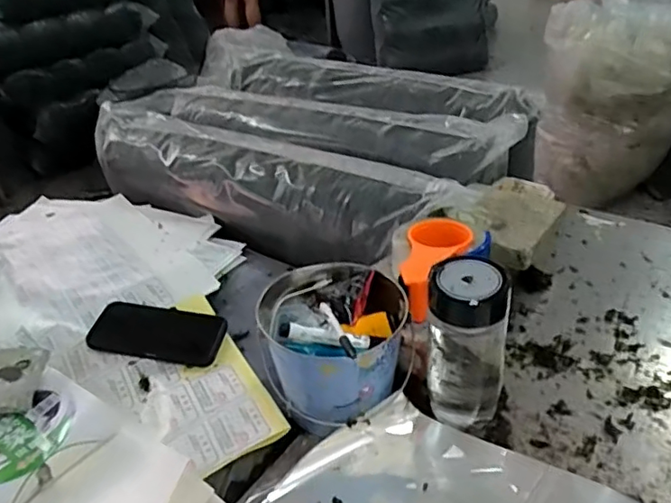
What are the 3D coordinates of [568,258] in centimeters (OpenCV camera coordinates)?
(34.3, 1.0, 85.2)

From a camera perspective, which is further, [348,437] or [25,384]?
[25,384]

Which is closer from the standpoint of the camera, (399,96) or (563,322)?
(563,322)

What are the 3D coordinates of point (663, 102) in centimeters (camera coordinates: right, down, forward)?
(109.2, -49.7, 193.4)

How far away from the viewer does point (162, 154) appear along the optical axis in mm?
1090

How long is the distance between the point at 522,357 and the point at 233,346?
0.357 m

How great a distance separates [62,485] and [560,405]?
21.06 inches

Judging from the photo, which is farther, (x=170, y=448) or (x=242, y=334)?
(x=242, y=334)

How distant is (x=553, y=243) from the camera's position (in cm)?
88.4

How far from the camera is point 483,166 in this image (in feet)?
3.030

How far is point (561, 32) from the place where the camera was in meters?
1.971

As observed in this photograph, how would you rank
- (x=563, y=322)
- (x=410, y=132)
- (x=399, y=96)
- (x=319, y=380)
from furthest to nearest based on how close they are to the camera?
(x=399, y=96) > (x=410, y=132) > (x=563, y=322) > (x=319, y=380)

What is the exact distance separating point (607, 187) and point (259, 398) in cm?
190.7

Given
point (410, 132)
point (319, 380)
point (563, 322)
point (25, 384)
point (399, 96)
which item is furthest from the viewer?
point (399, 96)

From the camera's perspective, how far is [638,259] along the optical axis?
0.836 m

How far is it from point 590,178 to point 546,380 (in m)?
1.661

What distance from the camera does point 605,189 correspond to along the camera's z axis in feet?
7.075

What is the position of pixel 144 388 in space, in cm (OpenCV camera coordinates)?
(-23.0, 16.5, 69.2)

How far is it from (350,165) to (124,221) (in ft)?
1.380

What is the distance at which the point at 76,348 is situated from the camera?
0.748 metres

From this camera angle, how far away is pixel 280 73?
1.391 m

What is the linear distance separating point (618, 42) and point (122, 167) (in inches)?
62.24

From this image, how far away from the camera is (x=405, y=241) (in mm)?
743
